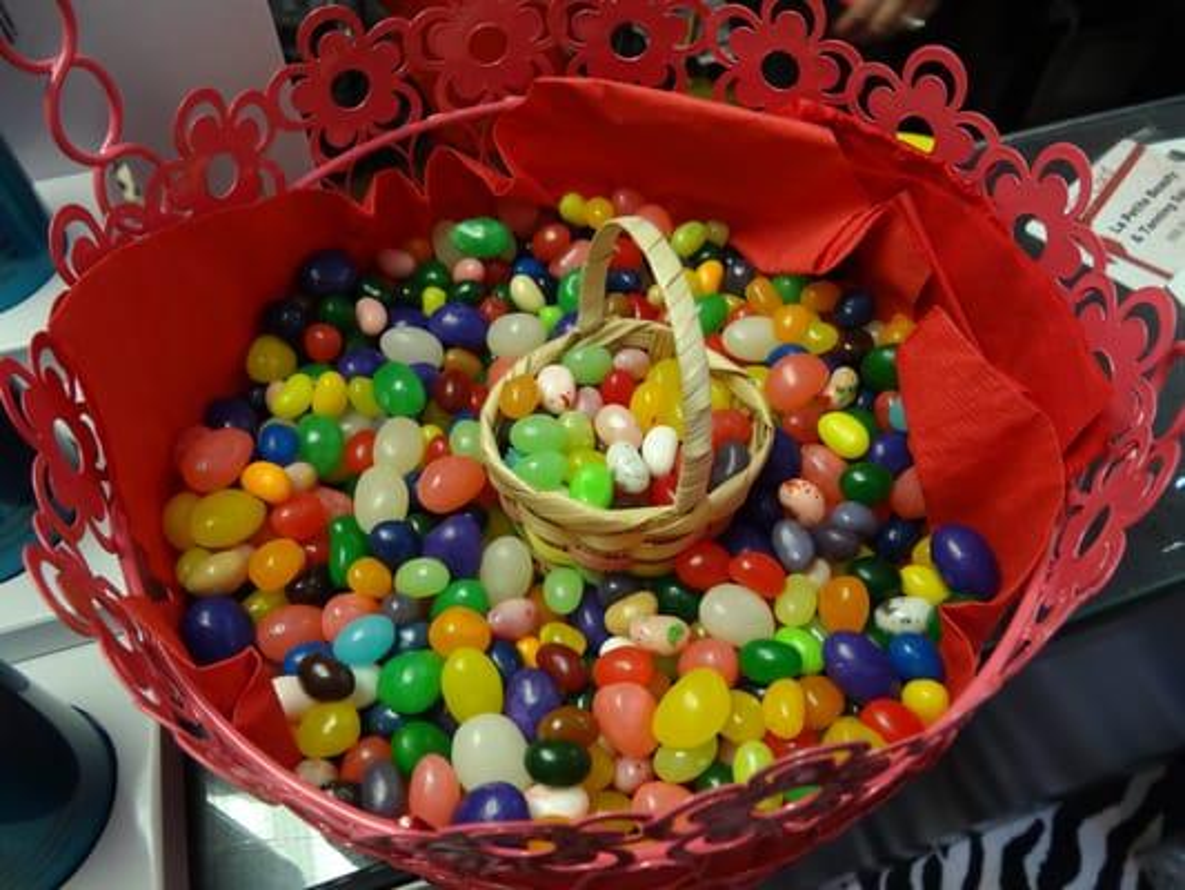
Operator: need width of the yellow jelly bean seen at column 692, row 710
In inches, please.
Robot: 0.6 in
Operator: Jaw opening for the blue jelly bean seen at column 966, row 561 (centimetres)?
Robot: 1.3 cm
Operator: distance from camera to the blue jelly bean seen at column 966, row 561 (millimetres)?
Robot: 350 mm
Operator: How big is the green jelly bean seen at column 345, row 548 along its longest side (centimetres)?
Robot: 1.8 cm
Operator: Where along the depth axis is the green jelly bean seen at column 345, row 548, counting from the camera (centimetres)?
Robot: 36.5 cm
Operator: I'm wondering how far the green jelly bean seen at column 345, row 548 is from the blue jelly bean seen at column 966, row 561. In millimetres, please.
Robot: 149 mm
